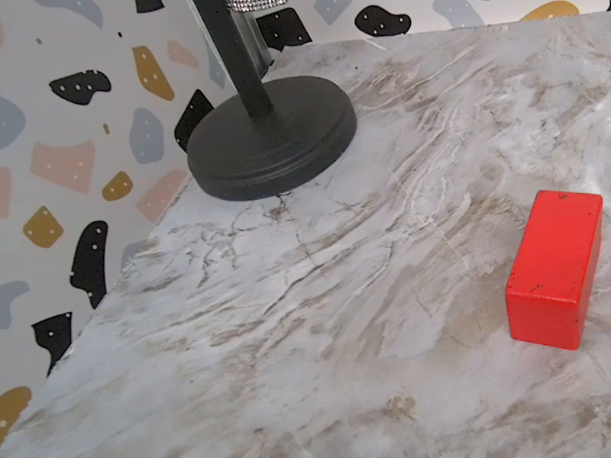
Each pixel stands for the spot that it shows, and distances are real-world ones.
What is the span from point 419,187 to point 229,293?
114mm

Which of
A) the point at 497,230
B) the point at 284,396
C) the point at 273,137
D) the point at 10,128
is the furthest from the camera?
the point at 10,128

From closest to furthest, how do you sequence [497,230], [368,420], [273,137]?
[368,420]
[497,230]
[273,137]

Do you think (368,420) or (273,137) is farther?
(273,137)

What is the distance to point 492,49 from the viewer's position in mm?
370

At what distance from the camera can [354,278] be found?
25.7 cm

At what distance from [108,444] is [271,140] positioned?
0.183 metres

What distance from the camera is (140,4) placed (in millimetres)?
455

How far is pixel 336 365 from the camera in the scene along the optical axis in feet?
0.733

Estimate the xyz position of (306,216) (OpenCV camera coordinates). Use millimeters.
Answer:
(3, -5, 308)

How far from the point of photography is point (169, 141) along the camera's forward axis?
462 mm

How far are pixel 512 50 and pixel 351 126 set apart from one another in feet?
0.425

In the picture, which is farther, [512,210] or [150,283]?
[150,283]

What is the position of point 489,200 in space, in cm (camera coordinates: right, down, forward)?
(9.6, -1.5, 26.1)

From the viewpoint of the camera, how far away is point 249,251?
304mm

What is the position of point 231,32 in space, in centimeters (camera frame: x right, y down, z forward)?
(-3.6, -10.2, 33.8)

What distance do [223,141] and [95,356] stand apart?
14.1 cm

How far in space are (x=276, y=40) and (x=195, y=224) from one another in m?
0.224

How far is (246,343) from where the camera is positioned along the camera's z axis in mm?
254

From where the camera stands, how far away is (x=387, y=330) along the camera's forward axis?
0.226 m

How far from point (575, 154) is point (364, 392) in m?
0.167

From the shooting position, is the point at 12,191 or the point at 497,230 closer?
the point at 497,230

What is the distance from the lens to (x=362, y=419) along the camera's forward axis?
0.652 ft
